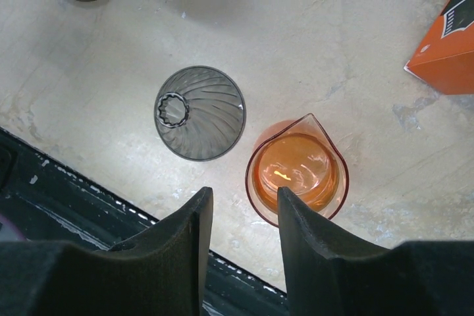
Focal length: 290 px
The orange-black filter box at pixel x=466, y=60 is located 8.2 in from the end effector's fingertips.
